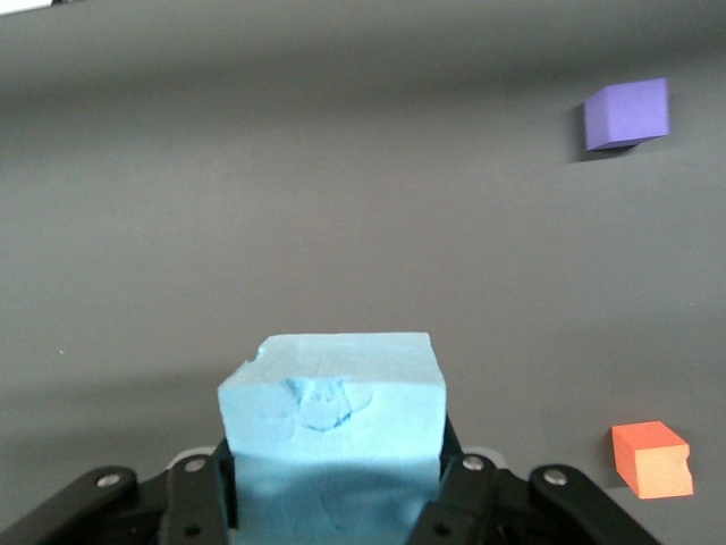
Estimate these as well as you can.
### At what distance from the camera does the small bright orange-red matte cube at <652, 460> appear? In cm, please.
Maybe 50.8 centimeters.

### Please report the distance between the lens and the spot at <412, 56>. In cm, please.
About 53.7 centimeters.

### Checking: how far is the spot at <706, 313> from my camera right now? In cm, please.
About 54.1 centimeters from the camera.

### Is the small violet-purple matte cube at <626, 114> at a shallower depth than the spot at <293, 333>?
yes

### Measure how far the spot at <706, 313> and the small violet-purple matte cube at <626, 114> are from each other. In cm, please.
I get 27.3 centimeters.

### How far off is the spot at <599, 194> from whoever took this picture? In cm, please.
Around 53.6 centimeters.

